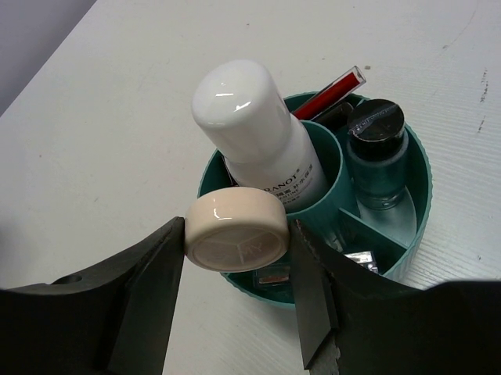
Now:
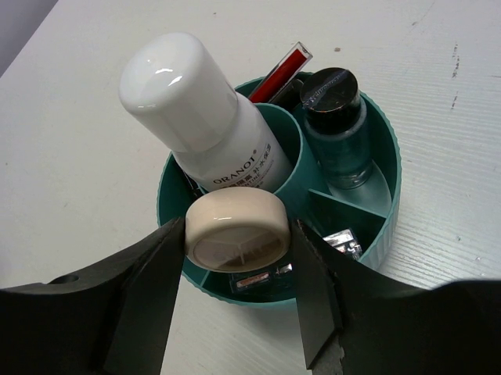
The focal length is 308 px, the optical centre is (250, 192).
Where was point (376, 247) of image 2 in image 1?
[404, 260]
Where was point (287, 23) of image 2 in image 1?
[319, 39]
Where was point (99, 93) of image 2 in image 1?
[133, 94]
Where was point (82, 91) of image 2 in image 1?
[116, 92]
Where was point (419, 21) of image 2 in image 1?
[450, 45]
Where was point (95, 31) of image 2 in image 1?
[131, 35]
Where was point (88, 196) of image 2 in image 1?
[118, 192]
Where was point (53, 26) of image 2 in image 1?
[90, 27]
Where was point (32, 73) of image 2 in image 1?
[68, 71]
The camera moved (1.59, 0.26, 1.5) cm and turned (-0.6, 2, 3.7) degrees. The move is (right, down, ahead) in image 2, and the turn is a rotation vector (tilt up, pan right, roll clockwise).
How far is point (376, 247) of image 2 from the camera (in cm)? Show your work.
Same point in image 1: (404, 260)
Lens distortion: small
Corrected for the turn = (404, 260) rotated by (0.6, -2, -3.7) degrees = (394, 246)
Parallax in x = 394 - 376 = 18 px
Pixels from centre = 394 - 250 = 144 px
Depth = (focal length × move right - pixels from centre × move ahead) / parallax = (308 × 1.59 - 144 × 1.5) / 18 = (489.72 - 216) / 18 = 273.72 / 18 = 15.2 cm
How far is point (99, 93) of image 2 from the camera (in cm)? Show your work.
Same point in image 1: (133, 94)
Lens distortion: small
Corrected for the turn = (133, 94) rotated by (0.6, -2, -3.7) degrees = (114, 97)
Parallax in x = 114 - 99 = 15 px
Pixels from centre = 114 - 250 = -136 px
Depth = (focal length × move right - pixels from centre × move ahead) / parallax = (308 × 1.59 - (-136) × 1.5) / 15 = (489.72 - (-204)) / 15 = 693.72 / 15 = 46.2 cm
